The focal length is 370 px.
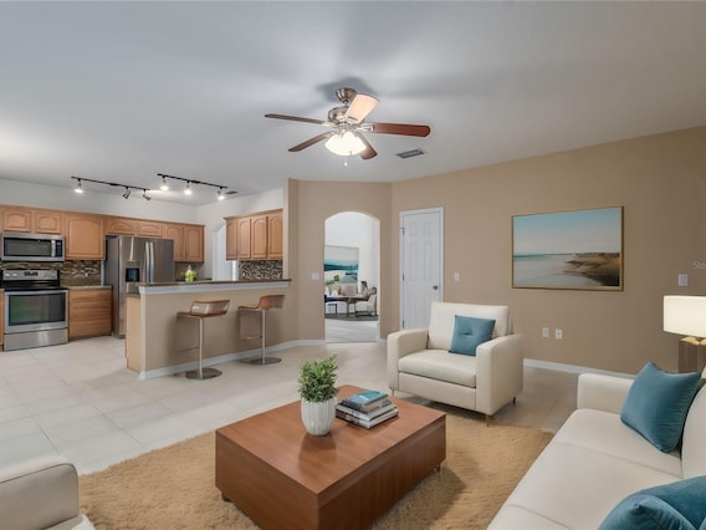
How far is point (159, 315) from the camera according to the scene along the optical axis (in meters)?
4.19

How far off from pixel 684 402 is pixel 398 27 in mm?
2405

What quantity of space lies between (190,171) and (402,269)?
3515 mm

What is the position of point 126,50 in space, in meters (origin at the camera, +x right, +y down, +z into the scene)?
(-1.49, -1.41, 2.40)

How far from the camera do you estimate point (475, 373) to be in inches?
117

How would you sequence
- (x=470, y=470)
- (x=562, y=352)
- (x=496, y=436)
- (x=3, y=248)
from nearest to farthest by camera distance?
(x=470, y=470) < (x=496, y=436) < (x=562, y=352) < (x=3, y=248)

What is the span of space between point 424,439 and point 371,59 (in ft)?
7.92

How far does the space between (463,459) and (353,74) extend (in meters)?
2.74

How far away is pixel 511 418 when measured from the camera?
311 centimetres

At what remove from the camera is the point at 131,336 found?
14.3ft

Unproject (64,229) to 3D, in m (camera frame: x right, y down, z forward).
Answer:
(-4.82, -0.59, 6.05)

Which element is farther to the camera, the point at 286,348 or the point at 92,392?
the point at 286,348

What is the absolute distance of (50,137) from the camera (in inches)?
154

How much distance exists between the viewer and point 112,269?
6464 mm

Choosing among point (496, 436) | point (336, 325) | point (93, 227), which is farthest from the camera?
point (336, 325)

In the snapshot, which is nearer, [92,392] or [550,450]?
[550,450]

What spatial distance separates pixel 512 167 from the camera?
16.2ft

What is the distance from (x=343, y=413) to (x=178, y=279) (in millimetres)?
6793

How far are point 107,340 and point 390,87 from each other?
6.01 metres

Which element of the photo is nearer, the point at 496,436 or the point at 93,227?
the point at 496,436

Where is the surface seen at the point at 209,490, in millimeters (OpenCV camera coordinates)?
(-800, 1253, 2047)

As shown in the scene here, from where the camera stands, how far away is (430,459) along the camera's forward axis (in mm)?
2159

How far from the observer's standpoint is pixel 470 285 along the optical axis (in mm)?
5328
